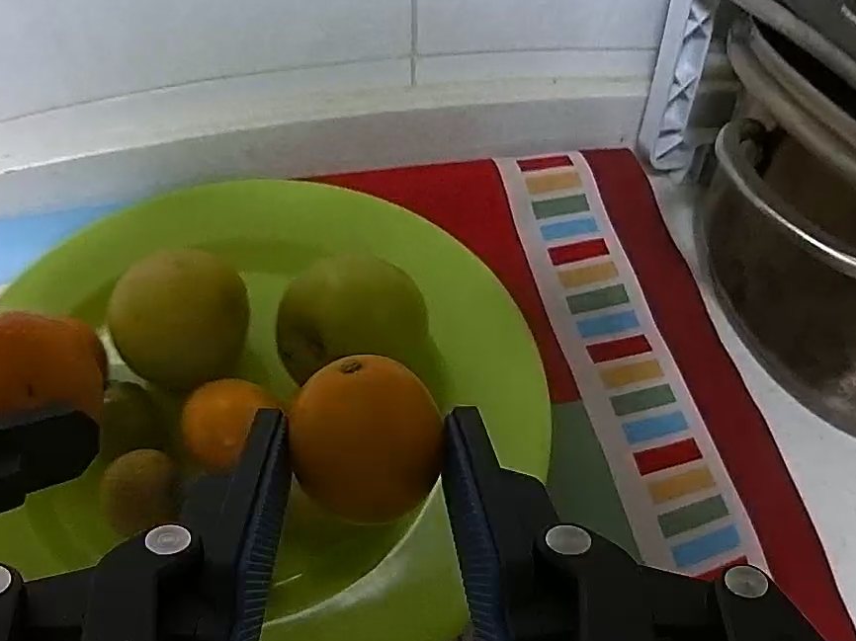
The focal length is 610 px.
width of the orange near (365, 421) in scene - 1 inch
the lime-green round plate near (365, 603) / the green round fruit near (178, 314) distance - 4 inches
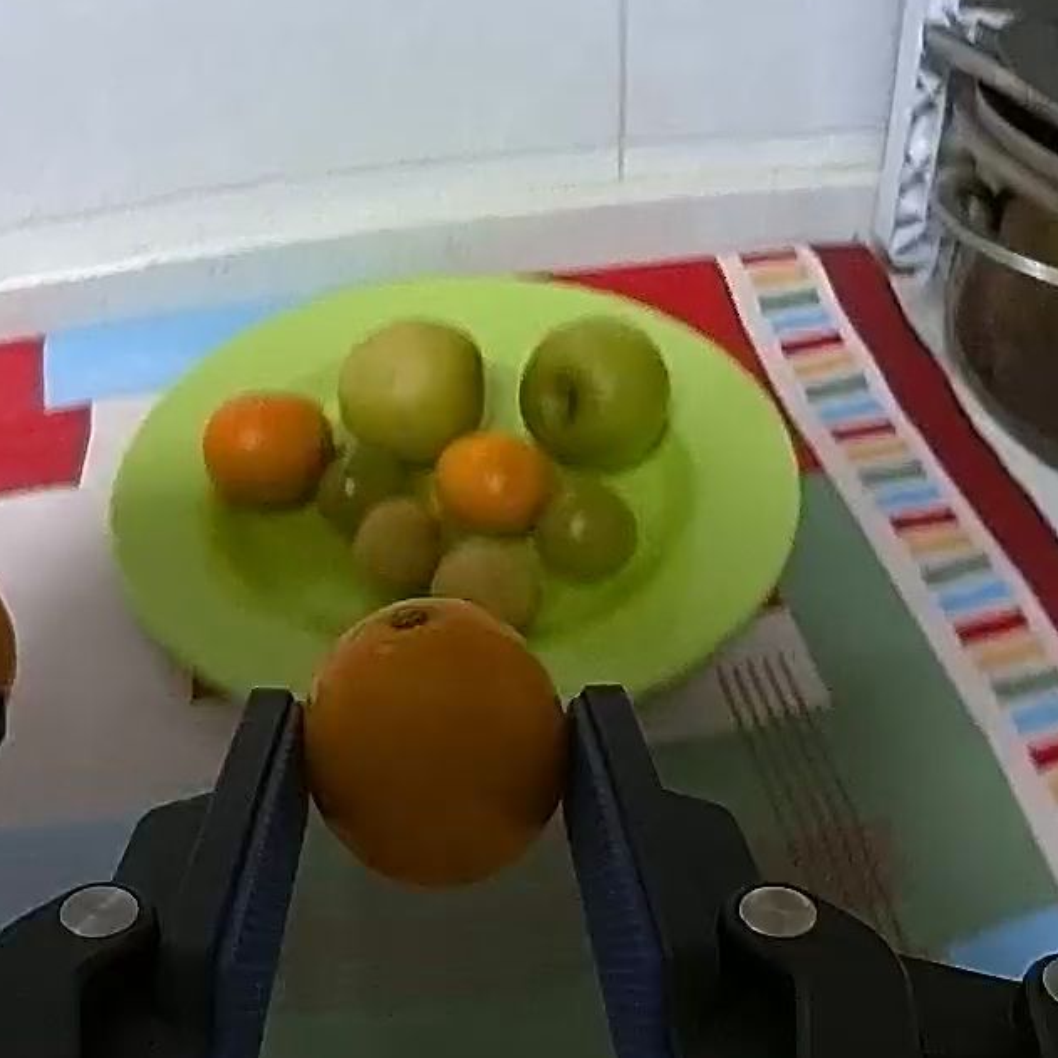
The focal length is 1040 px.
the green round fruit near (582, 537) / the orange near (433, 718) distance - 8 inches
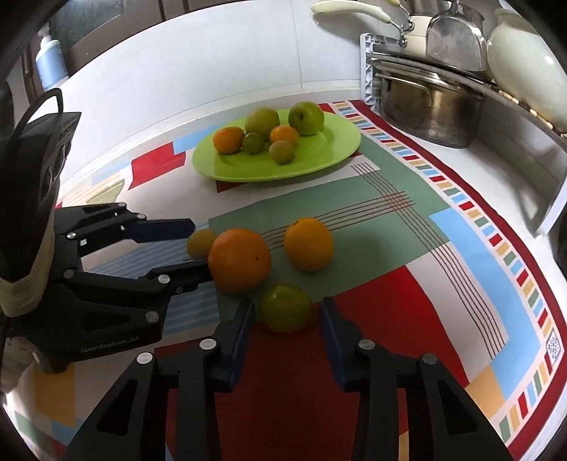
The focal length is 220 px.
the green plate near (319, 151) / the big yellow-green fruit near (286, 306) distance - 8 inches
